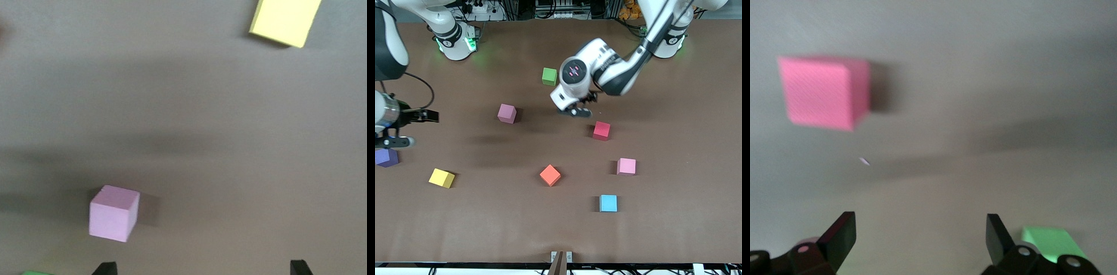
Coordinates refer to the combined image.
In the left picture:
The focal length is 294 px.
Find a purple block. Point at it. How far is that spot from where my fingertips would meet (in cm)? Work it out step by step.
Where the fingertips would meet: pixel (204, 265), depth: about 16.4 cm
Purple block: pixel (112, 216), depth: about 44.4 cm
Ahead = object depth - fingertip depth = 44.4 - 16.4 = 28.0 cm
Right of the fingertips: about -15.8 cm
Down from the fingertips: about 2.9 cm
Straight-line distance = sqrt(ahead^2 + right^2 + down^2) = sqrt(28.0^2 + (-15.8)^2 + 2.9^2) = 32.3 cm
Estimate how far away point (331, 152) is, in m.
0.46
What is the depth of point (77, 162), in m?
0.48
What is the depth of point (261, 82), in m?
0.42
